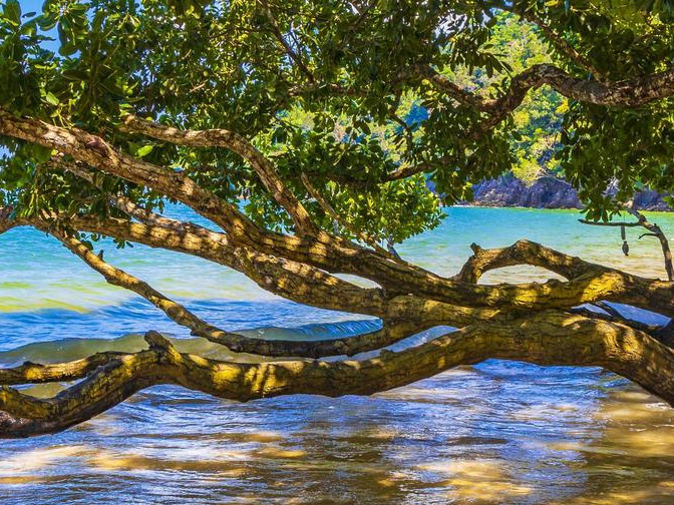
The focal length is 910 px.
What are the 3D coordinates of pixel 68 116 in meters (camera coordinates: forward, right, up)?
(4.83, -1.44, 0.73)

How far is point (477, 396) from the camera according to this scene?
10307 mm

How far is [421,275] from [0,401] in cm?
291

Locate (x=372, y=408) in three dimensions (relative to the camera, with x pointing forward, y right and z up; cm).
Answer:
(996, 38, -170)

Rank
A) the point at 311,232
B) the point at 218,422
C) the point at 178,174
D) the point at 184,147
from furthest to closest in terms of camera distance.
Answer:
the point at 218,422 > the point at 184,147 > the point at 311,232 > the point at 178,174

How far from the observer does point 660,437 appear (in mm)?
7501

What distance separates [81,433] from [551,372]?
605 cm

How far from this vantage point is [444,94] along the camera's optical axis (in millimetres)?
8584

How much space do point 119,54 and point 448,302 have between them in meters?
2.82

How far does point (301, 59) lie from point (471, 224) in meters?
66.1

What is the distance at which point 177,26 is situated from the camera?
24.6ft

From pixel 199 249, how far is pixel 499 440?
3325mm

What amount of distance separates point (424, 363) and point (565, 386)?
5302 millimetres

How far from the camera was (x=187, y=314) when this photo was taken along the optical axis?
26.1 feet

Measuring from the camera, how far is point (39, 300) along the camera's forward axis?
69.6 feet

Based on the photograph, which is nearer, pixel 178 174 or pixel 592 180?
pixel 178 174

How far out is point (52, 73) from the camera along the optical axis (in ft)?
15.5

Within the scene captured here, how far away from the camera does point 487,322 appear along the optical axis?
6043 millimetres

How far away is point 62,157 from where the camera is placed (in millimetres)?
5252

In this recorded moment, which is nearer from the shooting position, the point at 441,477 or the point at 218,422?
the point at 441,477

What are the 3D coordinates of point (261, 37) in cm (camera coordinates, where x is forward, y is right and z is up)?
(874, -74, 207)

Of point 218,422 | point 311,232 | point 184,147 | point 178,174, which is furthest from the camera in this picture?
point 218,422

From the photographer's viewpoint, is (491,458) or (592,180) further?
(592,180)
